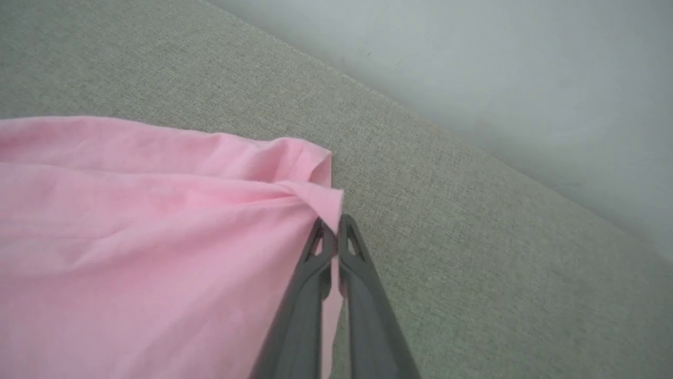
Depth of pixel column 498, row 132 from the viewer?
282 mm
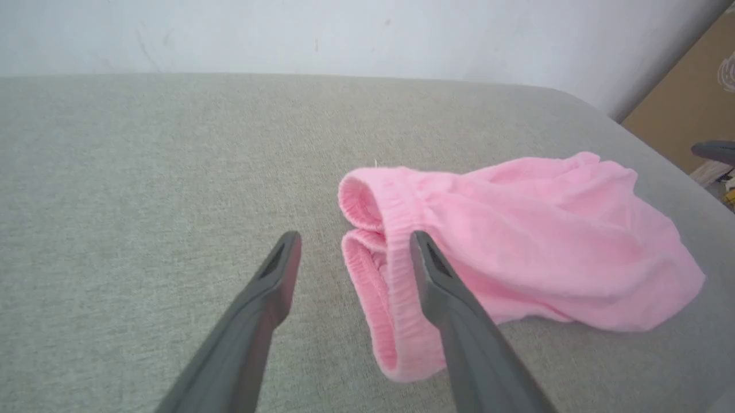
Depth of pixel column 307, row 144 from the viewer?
258 mm
